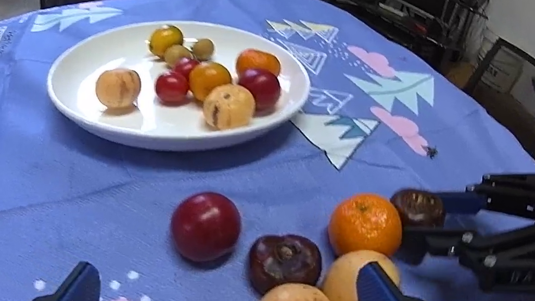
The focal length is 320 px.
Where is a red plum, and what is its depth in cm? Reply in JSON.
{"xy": [205, 226], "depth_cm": 16.7}
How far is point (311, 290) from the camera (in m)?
0.139
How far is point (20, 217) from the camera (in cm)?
18.1
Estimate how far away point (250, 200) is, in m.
0.219
